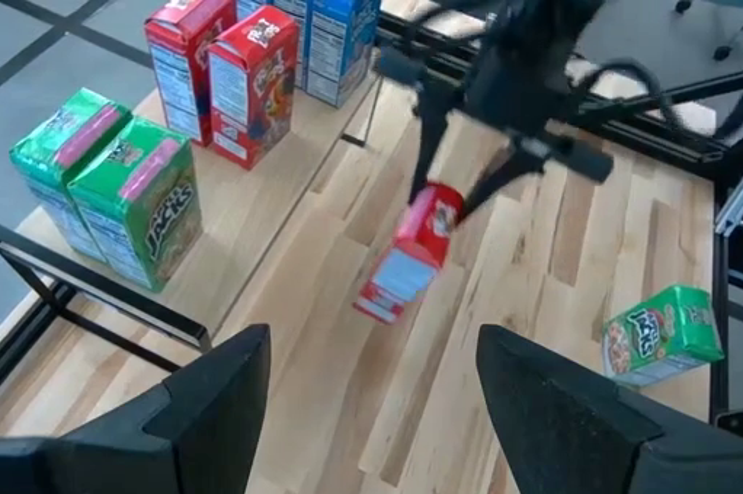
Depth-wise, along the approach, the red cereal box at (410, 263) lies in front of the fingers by 23.5 centimetres.
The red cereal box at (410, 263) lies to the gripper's right.
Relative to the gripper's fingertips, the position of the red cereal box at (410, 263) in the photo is higher.
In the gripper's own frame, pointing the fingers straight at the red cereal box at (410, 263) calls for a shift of 4.4 centimetres right and 6.4 centimetres down.
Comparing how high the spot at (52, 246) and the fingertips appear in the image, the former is higher.
